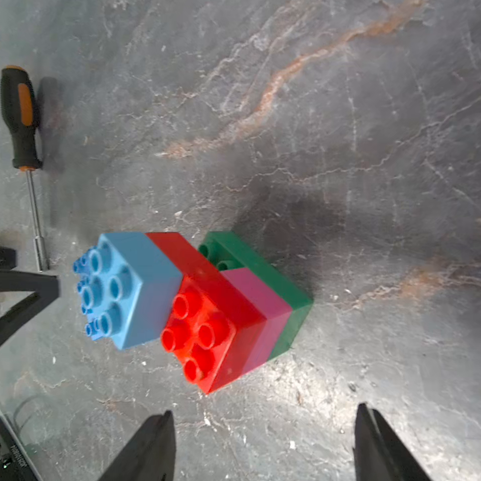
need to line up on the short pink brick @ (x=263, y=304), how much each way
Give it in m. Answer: 0.003 metres left, 0.006 metres up
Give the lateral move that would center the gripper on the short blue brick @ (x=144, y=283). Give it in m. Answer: 0.047 metres left
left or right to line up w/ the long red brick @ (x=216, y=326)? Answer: Left
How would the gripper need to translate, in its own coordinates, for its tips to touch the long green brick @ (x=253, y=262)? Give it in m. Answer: 0.008 metres left, 0.007 metres up, 0.090 metres forward
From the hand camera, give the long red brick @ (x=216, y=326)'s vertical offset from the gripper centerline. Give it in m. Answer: 0.011 metres up
